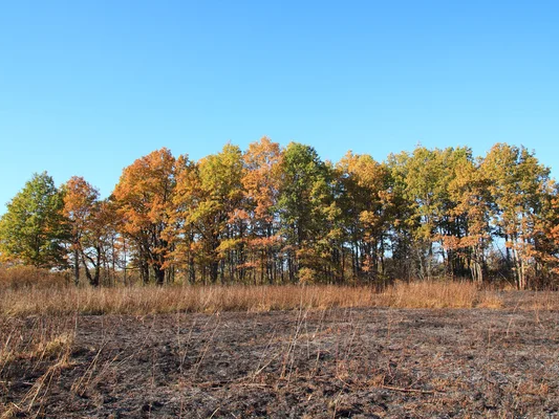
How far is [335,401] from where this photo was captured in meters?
3.20

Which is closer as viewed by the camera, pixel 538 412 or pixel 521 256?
pixel 538 412

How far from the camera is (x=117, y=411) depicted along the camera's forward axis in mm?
3067

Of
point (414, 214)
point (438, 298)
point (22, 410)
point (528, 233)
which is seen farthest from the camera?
point (414, 214)

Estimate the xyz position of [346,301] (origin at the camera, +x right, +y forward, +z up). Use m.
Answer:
(2.13, 12.31, -2.92)

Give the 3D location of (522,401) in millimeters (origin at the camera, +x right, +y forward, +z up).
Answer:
(2097, 3345, -1660)

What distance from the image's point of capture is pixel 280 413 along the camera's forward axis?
3101 mm

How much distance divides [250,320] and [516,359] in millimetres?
5274

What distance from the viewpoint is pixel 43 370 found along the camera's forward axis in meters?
4.22

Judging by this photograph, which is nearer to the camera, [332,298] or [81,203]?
[332,298]

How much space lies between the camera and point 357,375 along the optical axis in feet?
13.4

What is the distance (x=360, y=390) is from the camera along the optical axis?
367 cm

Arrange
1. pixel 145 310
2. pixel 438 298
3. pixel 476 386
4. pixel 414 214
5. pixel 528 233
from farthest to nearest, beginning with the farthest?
pixel 414 214 > pixel 528 233 > pixel 438 298 > pixel 145 310 > pixel 476 386

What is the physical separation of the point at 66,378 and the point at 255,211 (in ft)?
69.5

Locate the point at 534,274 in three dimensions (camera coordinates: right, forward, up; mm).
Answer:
(16338, 24879, -4207)

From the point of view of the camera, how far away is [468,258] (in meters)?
29.6

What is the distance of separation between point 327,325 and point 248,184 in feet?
59.9

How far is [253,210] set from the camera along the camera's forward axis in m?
25.9

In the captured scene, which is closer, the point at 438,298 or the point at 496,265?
the point at 438,298

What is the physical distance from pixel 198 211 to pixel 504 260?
24097 millimetres

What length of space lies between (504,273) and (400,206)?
373 inches

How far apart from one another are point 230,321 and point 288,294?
4.30 meters

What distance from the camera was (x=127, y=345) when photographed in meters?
5.45
